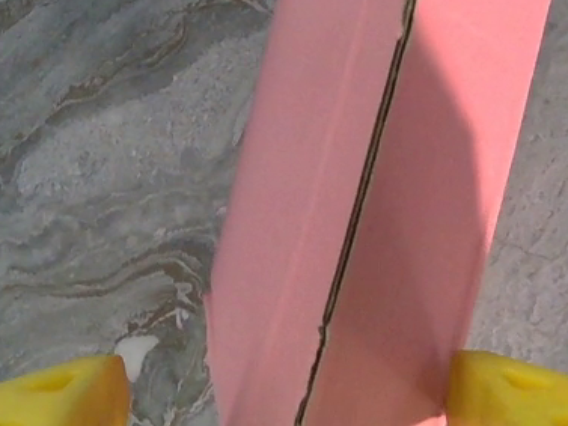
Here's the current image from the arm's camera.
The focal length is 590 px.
Input: distance from camera to the paper box at (389, 164)? (Unit: millimeters)
Output: 87 millimeters
Input: Can you estimate how far the paper box at (389, 164) is from the surface at (169, 267)? (Unit: millimeters)
Output: 209 millimeters
Input: Please tell me the depth of the surface at (311, 285) as seen from the camera. (Unit: millimeters)
Output: 97 millimeters
Input: depth from camera for the surface at (169, 267)
(Unit: millimeters)
Output: 281 millimeters
